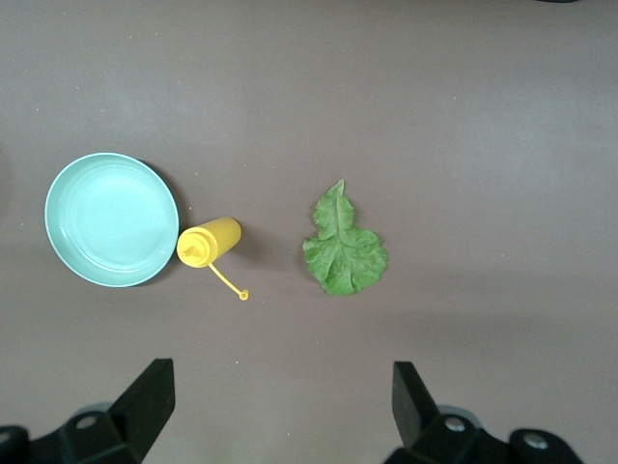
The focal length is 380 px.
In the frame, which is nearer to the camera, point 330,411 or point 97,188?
point 97,188

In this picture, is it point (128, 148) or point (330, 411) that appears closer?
point (128, 148)

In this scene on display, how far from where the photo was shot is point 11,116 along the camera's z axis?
1.803 feet

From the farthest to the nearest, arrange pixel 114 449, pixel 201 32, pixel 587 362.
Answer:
pixel 587 362, pixel 201 32, pixel 114 449

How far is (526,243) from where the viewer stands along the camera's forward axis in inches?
22.04

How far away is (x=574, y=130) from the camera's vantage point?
0.53 m

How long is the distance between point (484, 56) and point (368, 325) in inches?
16.79

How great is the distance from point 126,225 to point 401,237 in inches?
16.42

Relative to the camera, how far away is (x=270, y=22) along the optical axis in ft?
1.71

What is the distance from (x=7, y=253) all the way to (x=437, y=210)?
671 mm

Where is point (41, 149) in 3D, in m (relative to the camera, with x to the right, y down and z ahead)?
(-0.407, -0.127, 0.556)

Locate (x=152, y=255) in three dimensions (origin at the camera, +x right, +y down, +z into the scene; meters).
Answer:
(-0.242, 0.033, 0.565)

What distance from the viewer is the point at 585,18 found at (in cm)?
51.1

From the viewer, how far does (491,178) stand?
1.793 feet

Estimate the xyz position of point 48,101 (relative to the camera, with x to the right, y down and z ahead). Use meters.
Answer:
(-0.387, -0.195, 0.545)

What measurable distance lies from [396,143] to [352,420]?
44.8 cm

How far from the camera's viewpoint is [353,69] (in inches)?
20.76

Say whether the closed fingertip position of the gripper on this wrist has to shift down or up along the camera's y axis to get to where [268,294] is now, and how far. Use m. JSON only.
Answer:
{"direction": "down", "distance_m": 0.035}

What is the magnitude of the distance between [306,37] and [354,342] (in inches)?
18.10

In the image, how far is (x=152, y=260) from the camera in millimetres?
563

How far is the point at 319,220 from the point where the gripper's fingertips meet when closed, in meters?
0.40

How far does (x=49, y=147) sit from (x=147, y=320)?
30.0 cm

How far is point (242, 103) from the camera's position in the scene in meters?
0.54

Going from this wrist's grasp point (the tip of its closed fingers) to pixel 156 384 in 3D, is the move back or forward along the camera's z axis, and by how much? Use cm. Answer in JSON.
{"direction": "back", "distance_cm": 3.0}

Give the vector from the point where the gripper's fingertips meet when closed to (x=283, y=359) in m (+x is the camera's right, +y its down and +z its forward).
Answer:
(-0.034, 0.141, 0.435)

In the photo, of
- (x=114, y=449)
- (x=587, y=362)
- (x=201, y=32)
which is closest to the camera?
(x=114, y=449)
